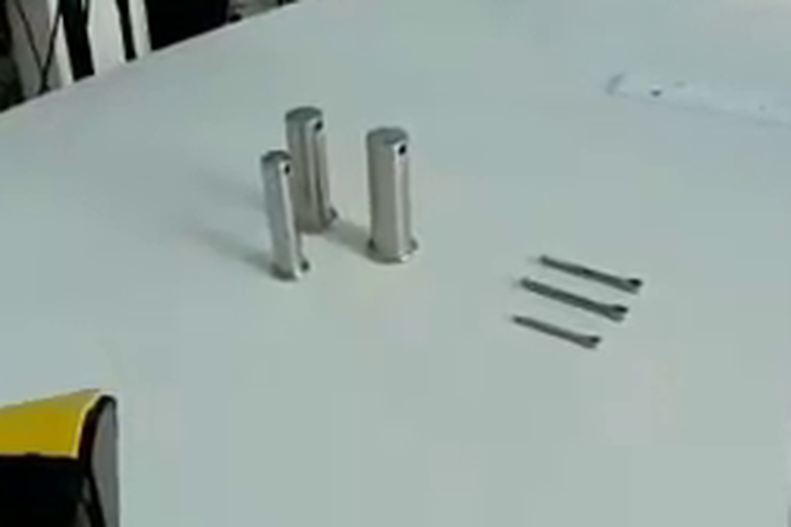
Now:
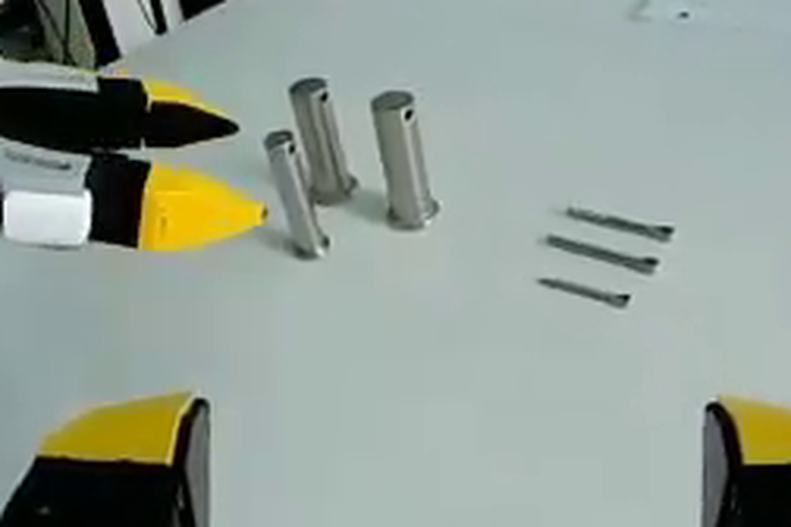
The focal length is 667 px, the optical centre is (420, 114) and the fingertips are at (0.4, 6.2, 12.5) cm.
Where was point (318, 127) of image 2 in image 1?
[309, 155]
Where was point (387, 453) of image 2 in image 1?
[362, 463]
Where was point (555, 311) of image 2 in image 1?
[527, 347]
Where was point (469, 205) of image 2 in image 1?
[446, 245]
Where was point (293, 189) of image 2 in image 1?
[283, 212]
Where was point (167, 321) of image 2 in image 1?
[139, 324]
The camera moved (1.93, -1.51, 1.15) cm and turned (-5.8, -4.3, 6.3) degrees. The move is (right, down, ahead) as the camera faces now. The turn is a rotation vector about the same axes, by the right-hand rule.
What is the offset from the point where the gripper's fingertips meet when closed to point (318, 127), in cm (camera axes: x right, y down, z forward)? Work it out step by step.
Same point in image 1: (309, 155)
Lens distortion: small
With the camera's turn undone = (309, 155) rotated by (5.8, 4.3, -6.3) degrees = (361, 97)
Parallax in x = 361 − 318 = 43 px
Pixels from centre = 361 − 420 = -59 px
Depth = (focal length × move right − pixels from centre × move ahead) ÷ parallax = (667 × 1.93 − (-59) × 1.15) ÷ 43 = (1287.31 − (-67.85)) ÷ 43 = 1355.16 ÷ 43 = 31.5 cm
Right of the camera = (x − centre x) × depth ÷ focal length = (318 − 420) × 31.5 ÷ 667 = -4.8 cm
Down from the camera = (y − centre y) × depth ÷ focal length = (127 − 114) × 31.5 ÷ 667 = 0.6 cm
Offset = (right, down, depth) − fingertips = (-4.8, 0.6, 31.5) − (0.4, 6.2, 12.5) = (-5.2, -5.6, 19.0) cm
Between the fingers? no
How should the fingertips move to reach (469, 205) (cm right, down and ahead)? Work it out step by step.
Same point in image 1: (446, 245)
Lens distortion: small
With the camera's turn undone = (446, 245) rotated by (5.8, 4.3, -6.3) degrees = (506, 170)
Parallax in x = 506 − 469 = 37 px
Pixels from centre = 506 − 420 = 86 px
Depth = (focal length × move right − pixels from centre × move ahead) ÷ parallax = (667 × 1.93 − 86 × 1.15) ÷ 37 = (1287.31 − 98.9) ÷ 37 = 1188.41 ÷ 37 = 32.1 cm
Right of the camera = (x − centre x) × depth ÷ focal length = (469 − 420) × 32.1 ÷ 667 = 2.4 cm
Down from the camera = (y − centre y) × depth ÷ focal length = (205 − 114) × 32.1 ÷ 667 = 4.4 cm
Offset = (right, down, depth) − fingertips = (2.4, 4.4, 32.1) − (0.4, 6.2, 12.5) = (2.0, -1.8, 19.6) cm
Between the fingers? no
